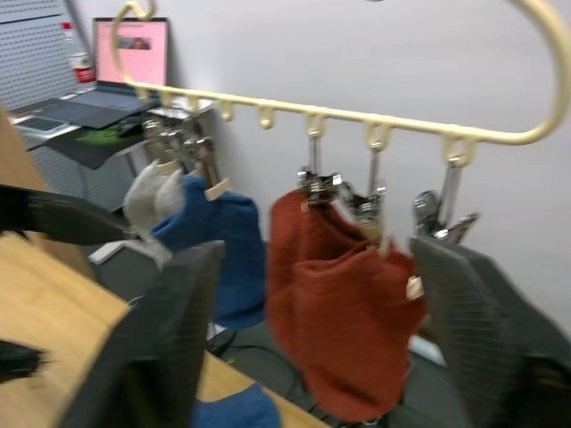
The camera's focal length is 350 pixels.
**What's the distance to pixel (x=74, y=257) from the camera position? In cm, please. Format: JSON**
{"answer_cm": 50.0}

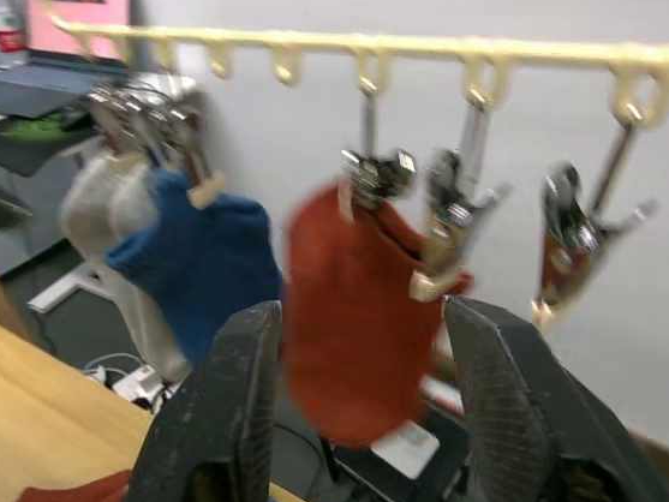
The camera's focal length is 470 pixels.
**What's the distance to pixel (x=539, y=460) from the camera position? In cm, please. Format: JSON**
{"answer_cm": 6.2}

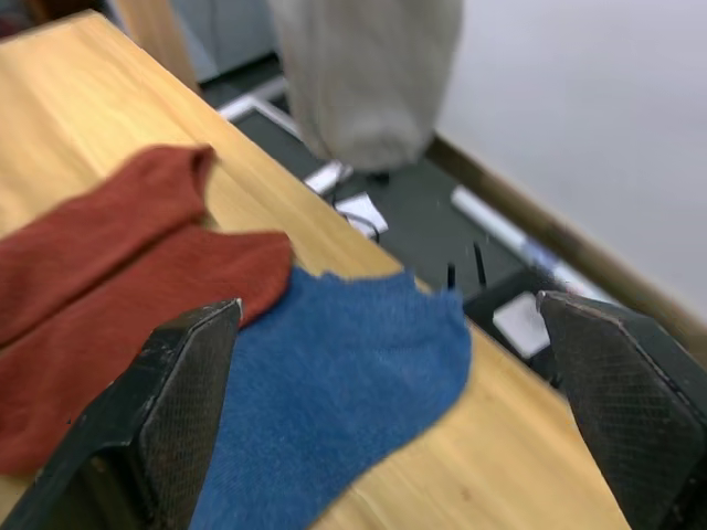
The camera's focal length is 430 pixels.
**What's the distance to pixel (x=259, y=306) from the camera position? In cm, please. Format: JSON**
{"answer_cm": 22.5}

